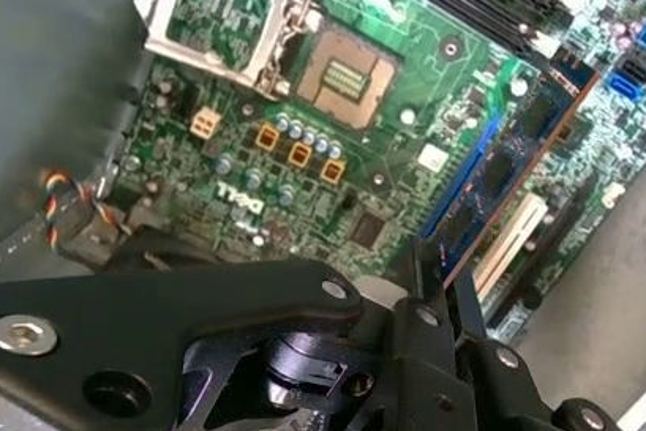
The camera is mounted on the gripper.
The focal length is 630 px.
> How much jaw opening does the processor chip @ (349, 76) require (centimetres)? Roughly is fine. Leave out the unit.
4
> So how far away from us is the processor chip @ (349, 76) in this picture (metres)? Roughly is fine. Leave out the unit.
0.31
